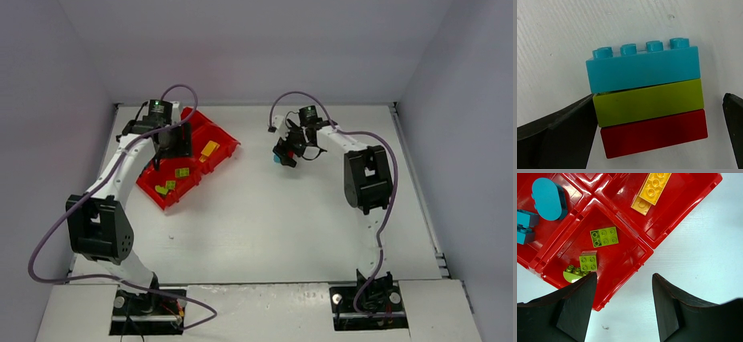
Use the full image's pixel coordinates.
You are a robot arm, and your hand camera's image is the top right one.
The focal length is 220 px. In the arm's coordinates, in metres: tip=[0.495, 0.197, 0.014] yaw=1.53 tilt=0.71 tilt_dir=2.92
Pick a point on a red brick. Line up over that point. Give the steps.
Red brick: pixel (654, 133)
Going straight down, the gripper lands at: (660, 98)
Error right in the picture ≈ -0.007 m
Error up in the picture ≈ -0.015 m
Picture right, in the arm's axes = (cos(yaw), sin(yaw)) = (cos(1.53), sin(1.53)) = (0.041, 0.999)
Picture up, in the arm's axes = (-sin(yaw), cos(yaw)) = (-0.999, 0.041)
Move = error right × picture right + error up × picture up = -0.007 × (0.041, 0.999) + (-0.015) × (-0.999, 0.041) = (0.015, -0.008) m
Goal = tip + move = (0.495, 0.197) + (0.015, -0.008) = (0.510, 0.189) m
Length of the move = √(0.015² + (-0.008)²) = 0.017 m
Lined up to begin with (within 0.02 m)? 0.017 < 0.02, so yes
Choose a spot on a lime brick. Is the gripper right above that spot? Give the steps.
Lime brick: pixel (648, 100)
Going straight down, the gripper lands at: (660, 98)
Error right in the picture ≈ -0.010 m
Error up in the picture ≈ 0.005 m
Picture right, in the arm's axes = (cos(yaw), sin(yaw)) = (cos(1.53), sin(1.53)) = (0.041, 0.999)
Picture up, in the arm's axes = (-sin(yaw), cos(yaw)) = (-0.999, 0.041)
Move = error right × picture right + error up × picture up = -0.010 × (0.041, 0.999) + 0.005 × (-0.999, 0.041) = (-0.005, -0.010) m
Goal = tip + move = (0.495, 0.197) + (-0.005, -0.010) = (0.490, 0.187) m
Length of the move = √((-0.005)² + (-0.010)²) = 0.011 m
Lined up (within 0.02 m)? 0.011 < 0.02, so yes
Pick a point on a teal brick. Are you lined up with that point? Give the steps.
Teal brick: pixel (643, 68)
Going straight down, the gripper lands at: (660, 98)
Error right in the picture ≈ -0.013 m
Error up in the picture ≈ 0.024 m
Picture right, in the arm's axes = (cos(yaw), sin(yaw)) = (cos(1.53), sin(1.53)) = (0.041, 0.999)
Picture up, in the arm's axes = (-sin(yaw), cos(yaw)) = (-0.999, 0.041)
Move = error right × picture right + error up × picture up = -0.013 × (0.041, 0.999) + 0.024 × (-0.999, 0.041) = (-0.025, -0.012) m
Goal = tip + move = (0.495, 0.197) + (-0.025, -0.012) = (0.470, 0.185) m
Length of the move = √((-0.025)² + (-0.012)²) = 0.028 m
Lined up (within 0.02 m)? 0.028 ≥ 0.02, so no
